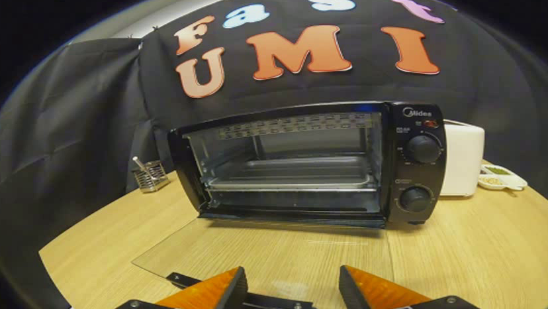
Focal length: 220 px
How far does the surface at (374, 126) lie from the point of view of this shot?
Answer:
232 mm
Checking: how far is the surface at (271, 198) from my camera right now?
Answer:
321 mm
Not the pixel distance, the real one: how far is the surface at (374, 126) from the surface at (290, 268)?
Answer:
214 mm
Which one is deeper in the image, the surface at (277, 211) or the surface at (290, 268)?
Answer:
the surface at (277, 211)
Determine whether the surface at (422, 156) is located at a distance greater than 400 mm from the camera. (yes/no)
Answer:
no
